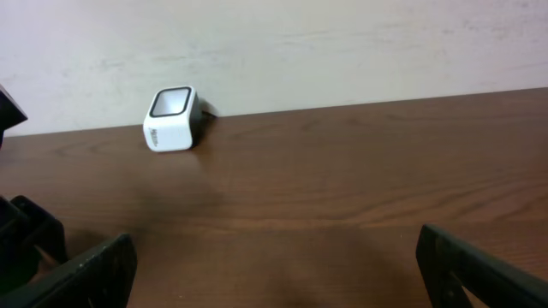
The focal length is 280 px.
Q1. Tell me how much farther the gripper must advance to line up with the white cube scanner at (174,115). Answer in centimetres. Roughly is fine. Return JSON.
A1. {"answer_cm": 39}

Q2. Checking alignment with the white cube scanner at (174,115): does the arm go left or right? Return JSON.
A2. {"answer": "left"}

